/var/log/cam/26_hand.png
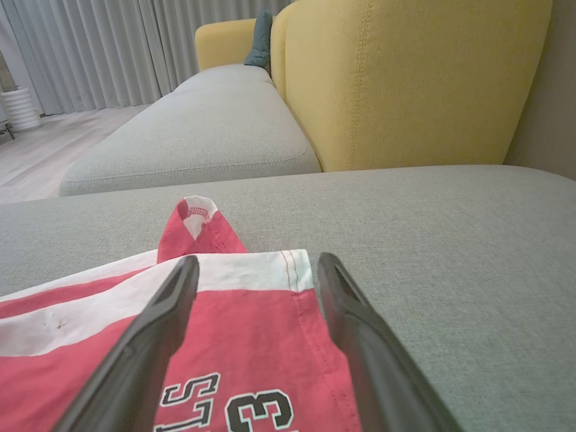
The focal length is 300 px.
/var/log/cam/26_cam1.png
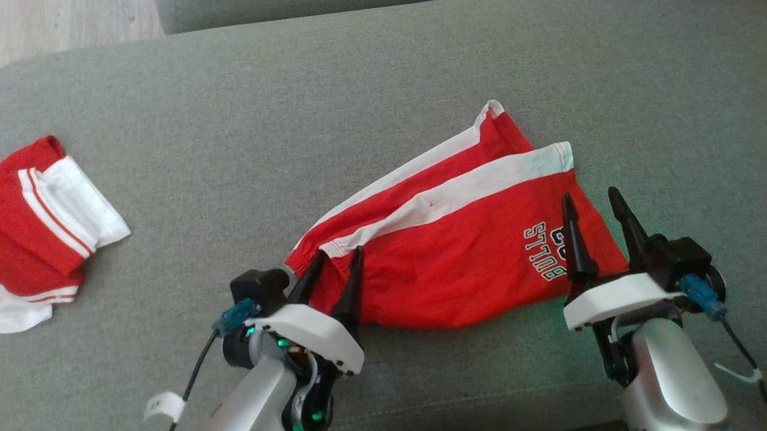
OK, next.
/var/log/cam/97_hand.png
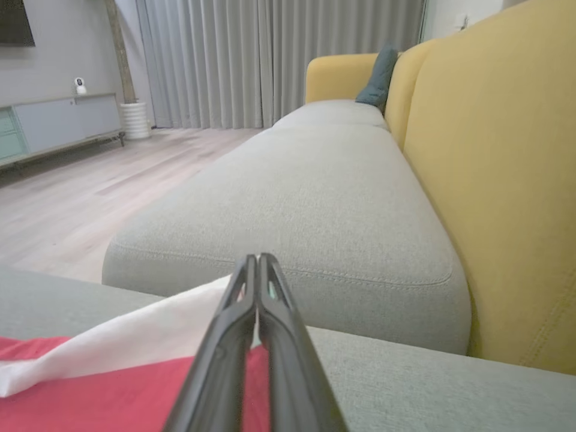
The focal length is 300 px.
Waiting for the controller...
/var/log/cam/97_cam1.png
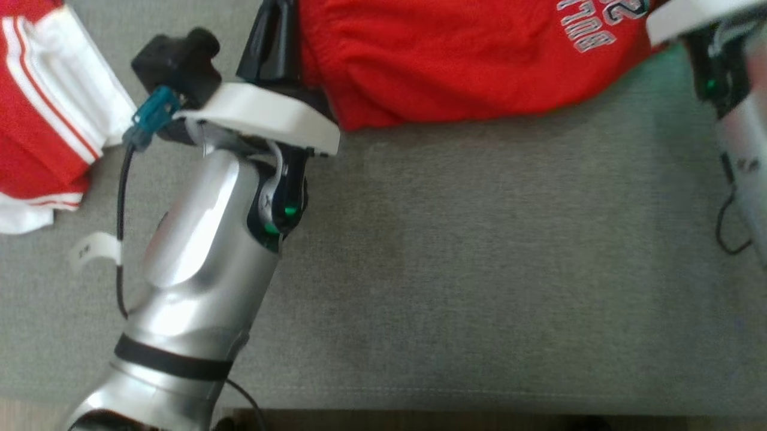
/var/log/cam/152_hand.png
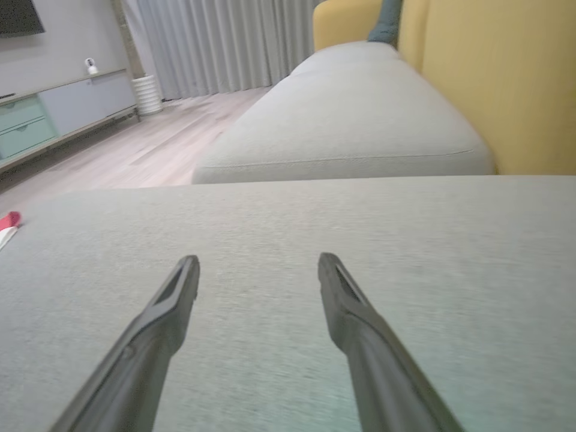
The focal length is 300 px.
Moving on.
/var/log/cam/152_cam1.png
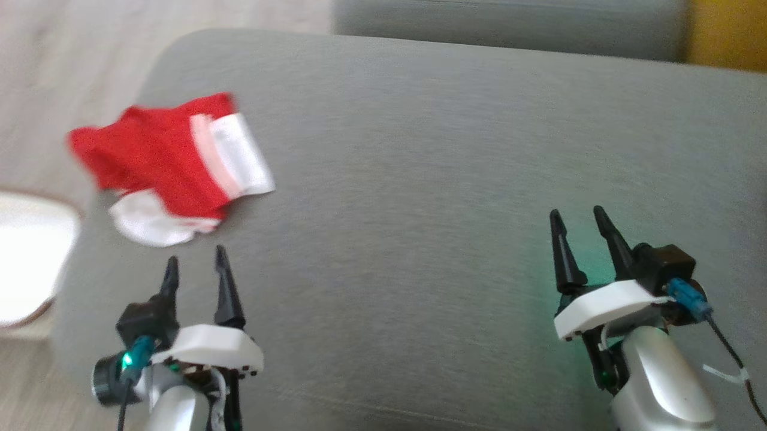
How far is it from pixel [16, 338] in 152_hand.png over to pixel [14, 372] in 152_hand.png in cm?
3.4 cm
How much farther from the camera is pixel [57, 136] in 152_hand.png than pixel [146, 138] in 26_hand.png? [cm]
140.8 cm
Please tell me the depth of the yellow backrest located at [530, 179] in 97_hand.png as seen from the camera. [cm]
33.6 cm
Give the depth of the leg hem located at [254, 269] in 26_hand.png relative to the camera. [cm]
18.9 cm
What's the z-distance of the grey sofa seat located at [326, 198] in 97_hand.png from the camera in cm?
52.4 cm
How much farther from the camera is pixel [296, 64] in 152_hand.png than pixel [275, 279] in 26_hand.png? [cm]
332.9 cm
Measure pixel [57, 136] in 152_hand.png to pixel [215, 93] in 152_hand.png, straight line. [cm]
209.8 cm
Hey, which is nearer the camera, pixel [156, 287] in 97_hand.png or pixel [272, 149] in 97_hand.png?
pixel [156, 287] in 97_hand.png
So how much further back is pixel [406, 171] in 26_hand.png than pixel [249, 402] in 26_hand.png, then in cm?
30.0 cm
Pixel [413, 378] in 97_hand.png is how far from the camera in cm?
20.3 cm
